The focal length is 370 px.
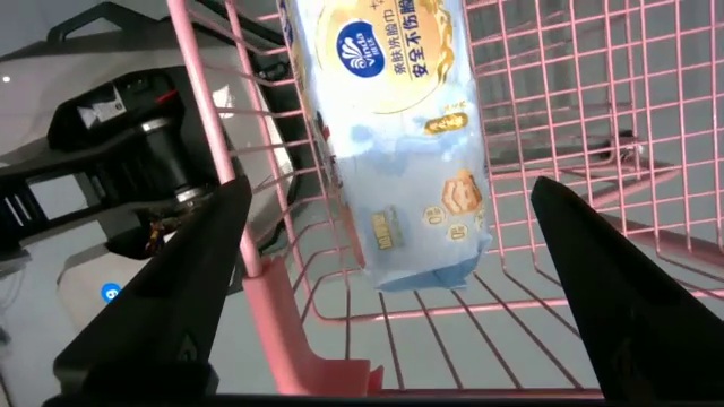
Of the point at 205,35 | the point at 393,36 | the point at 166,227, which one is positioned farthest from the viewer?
the point at 166,227

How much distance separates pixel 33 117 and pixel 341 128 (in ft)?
2.422

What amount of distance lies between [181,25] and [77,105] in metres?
0.678

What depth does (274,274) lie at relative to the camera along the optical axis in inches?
6.91

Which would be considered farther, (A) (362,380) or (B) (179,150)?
(B) (179,150)

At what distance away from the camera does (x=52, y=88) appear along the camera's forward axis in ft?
2.041

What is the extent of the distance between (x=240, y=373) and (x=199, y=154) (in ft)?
1.996

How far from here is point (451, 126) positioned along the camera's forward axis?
0.161m

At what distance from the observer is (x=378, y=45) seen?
0.512 ft

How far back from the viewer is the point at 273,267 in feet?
0.577

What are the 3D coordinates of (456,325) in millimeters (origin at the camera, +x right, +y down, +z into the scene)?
(228, 283, 864)

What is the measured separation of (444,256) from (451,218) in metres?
0.018

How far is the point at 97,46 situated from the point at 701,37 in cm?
111.8

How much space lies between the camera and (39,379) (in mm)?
1078

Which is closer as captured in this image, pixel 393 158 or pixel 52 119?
pixel 393 158

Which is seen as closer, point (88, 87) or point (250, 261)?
point (250, 261)

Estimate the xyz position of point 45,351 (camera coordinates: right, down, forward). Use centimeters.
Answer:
(-88.7, 41.3, 104.1)

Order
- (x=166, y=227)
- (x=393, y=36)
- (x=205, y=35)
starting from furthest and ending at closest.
(x=166, y=227) → (x=205, y=35) → (x=393, y=36)

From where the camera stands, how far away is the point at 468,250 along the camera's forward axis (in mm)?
172

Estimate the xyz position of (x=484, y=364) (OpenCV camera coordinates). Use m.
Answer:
(0.302, 0.385, 0.884)

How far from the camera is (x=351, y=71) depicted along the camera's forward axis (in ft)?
0.523

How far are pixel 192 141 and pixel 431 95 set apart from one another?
60.3 cm

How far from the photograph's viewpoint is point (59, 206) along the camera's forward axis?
0.824m
